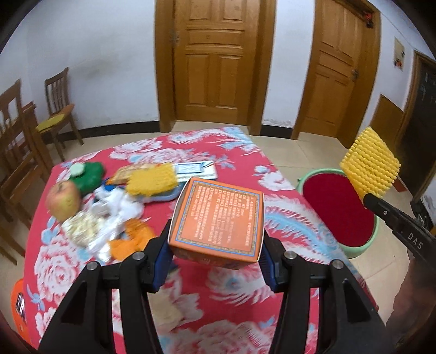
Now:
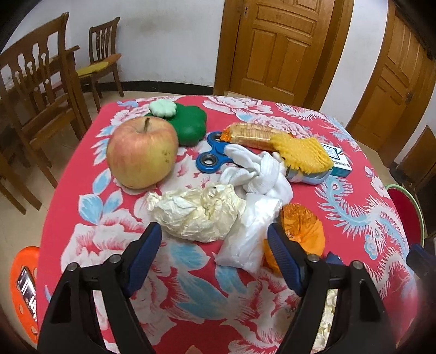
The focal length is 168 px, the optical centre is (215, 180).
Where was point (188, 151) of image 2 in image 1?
[92, 195]
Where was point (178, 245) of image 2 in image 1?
[81, 249]
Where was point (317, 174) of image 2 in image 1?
[164, 192]
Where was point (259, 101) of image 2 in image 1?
[154, 139]
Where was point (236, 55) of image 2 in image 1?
[175, 85]
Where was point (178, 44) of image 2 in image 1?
[121, 86]
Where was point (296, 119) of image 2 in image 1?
[182, 145]
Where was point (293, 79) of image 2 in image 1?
[232, 94]
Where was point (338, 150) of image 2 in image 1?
[208, 162]
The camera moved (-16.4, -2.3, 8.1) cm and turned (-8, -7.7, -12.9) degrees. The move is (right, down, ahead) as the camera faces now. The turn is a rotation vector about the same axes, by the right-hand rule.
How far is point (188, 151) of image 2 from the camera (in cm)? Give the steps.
In image 1: (92, 195)
Lens distortion: too large to triangulate
Estimated depth ≈ 20.6 cm
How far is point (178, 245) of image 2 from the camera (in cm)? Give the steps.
In image 1: (81, 249)
Lens distortion: too large to triangulate
Estimated depth ≈ 13.5 cm
